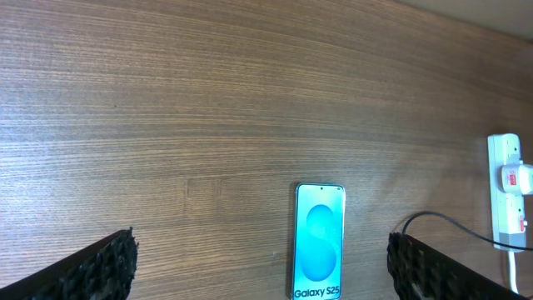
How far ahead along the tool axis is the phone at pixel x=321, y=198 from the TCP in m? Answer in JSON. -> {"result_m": 0.212}
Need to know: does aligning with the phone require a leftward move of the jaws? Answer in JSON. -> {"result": false}
